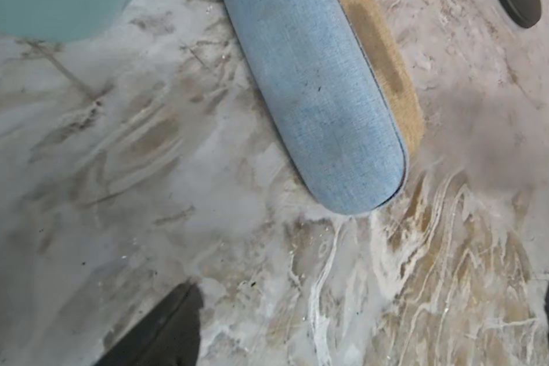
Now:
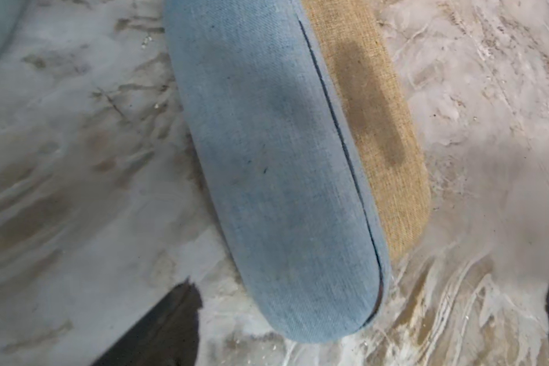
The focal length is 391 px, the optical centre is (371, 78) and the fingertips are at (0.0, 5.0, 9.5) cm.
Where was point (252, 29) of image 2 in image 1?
out of view
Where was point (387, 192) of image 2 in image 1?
[395, 110]
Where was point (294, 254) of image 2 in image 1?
[345, 145]
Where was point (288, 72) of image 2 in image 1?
[331, 17]
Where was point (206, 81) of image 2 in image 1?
[267, 31]
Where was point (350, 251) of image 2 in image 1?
[385, 136]
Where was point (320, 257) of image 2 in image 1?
[365, 143]
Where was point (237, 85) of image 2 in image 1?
[293, 31]
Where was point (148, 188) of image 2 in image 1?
[227, 115]
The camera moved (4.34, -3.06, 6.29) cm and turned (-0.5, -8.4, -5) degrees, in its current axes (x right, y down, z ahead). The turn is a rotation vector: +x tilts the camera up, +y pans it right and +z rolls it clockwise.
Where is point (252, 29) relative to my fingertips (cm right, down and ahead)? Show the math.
In image 1: out of view, so can't triangulate
Depth by eye ≈ 14.9 cm
Right of the camera = (x − centre x) × depth ÷ focal length = (252 − 371) × 14.9 ÷ 391 = -4.5 cm
Down from the camera = (y − centre y) × depth ÷ focal length = (29 − 78) × 14.9 ÷ 391 = -1.9 cm
From the fingertips = (right, down, depth) − fingertips = (-4.5, -1.9, 14.9) − (0.0, 5.0, 9.5) = (-4.5, -6.9, 5.4) cm
Between the fingers? no
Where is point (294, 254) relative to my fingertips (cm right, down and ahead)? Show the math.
In image 1: (345, 145)
Lens distortion: small
With the camera's turn undone = (345, 145) rotated by (0.5, 8.4, 5) degrees = (397, 141)
Disparity in y = 141 − 254 = -113 px
Pixels from centre = 141 − 78 = 63 px
Depth = (focal length × move down − pixels from centre × move ahead) ÷ disparity = (391 × (-3.06) − 63 × 6.29) ÷ (-113) = (-1196.46 − 396.27) ÷ (-113) = -1592.73 ÷ (-113) = 14.1 cm
Right of the camera ≈ -2.8 cm
Down from the camera ≈ 6.0 cm
From the fingertips = (right, down, depth) − fingertips = (-2.8, 6.0, 14.1) − (0.0, 5.0, 9.5) = (-2.8, 1.0, 4.6) cm
Between the fingers? no
